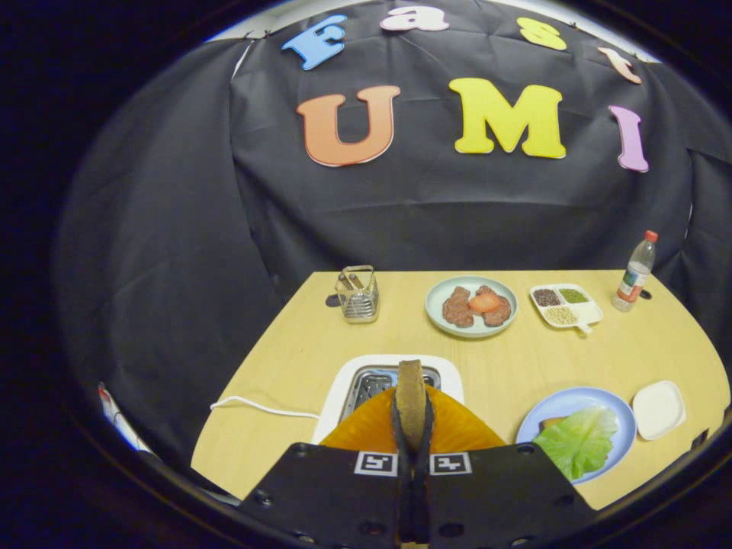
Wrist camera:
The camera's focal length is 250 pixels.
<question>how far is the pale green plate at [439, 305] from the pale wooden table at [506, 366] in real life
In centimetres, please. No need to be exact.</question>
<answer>22 centimetres</answer>
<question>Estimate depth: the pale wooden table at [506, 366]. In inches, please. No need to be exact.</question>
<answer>13 inches</answer>
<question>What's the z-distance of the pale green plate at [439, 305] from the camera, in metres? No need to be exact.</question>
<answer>0.52 metres</answer>
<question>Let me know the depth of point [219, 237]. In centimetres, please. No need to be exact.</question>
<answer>67 centimetres</answer>
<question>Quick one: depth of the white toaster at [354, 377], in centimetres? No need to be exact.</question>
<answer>21 centimetres</answer>
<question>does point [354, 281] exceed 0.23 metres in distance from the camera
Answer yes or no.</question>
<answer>Yes</answer>
